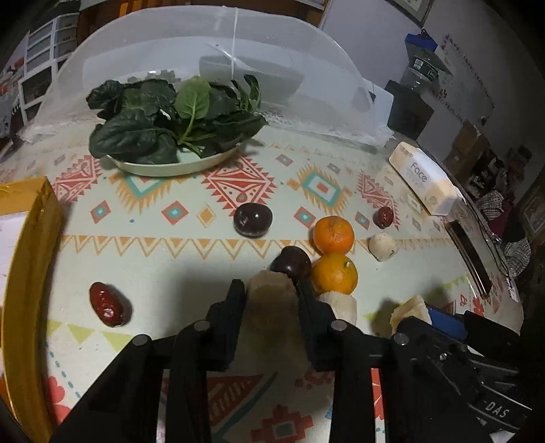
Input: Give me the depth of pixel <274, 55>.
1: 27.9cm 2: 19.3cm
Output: 1
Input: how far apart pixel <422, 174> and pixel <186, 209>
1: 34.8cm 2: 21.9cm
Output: 1
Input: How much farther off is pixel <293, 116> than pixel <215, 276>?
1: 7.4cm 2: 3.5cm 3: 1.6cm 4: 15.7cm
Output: 4
